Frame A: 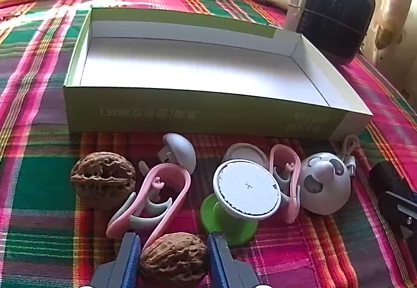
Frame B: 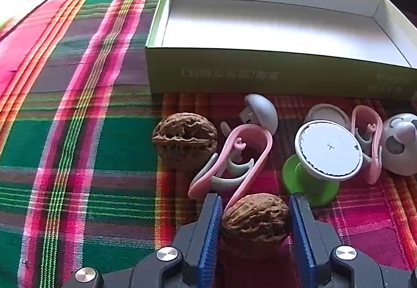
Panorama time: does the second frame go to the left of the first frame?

Yes

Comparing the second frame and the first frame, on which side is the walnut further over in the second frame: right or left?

Right

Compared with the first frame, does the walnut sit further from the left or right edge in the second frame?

Left

